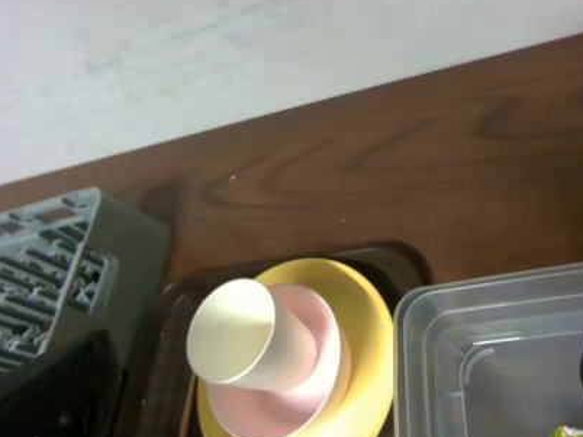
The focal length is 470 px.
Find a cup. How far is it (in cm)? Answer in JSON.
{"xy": [250, 340], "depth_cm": 33.8}
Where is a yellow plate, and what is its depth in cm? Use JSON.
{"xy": [342, 436], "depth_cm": 34.2}
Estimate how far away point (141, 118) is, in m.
0.63
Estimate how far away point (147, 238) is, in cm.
52.4
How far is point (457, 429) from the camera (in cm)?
31.6
